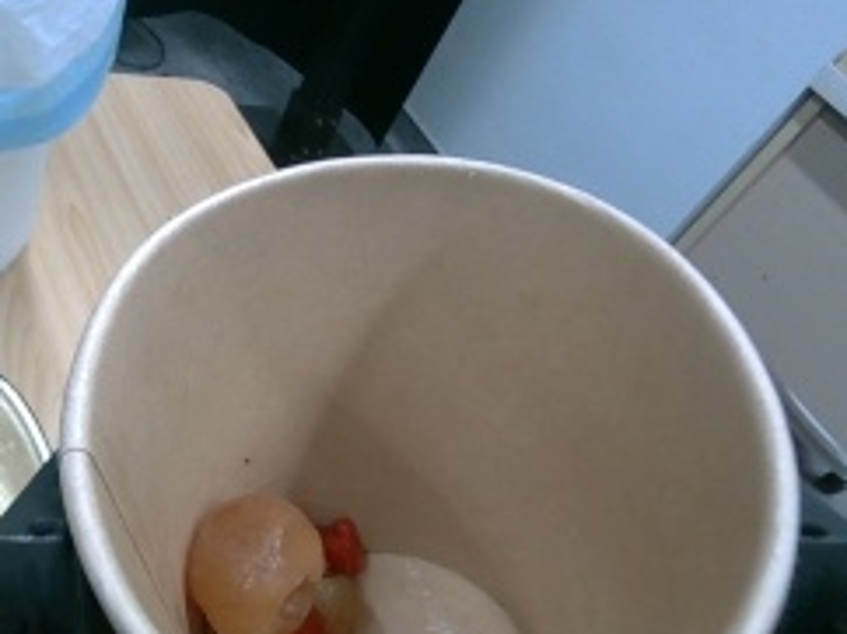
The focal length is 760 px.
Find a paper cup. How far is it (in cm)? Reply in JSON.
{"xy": [400, 341], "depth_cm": 12.7}
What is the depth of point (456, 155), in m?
1.83
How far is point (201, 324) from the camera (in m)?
0.10
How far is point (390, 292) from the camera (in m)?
0.12
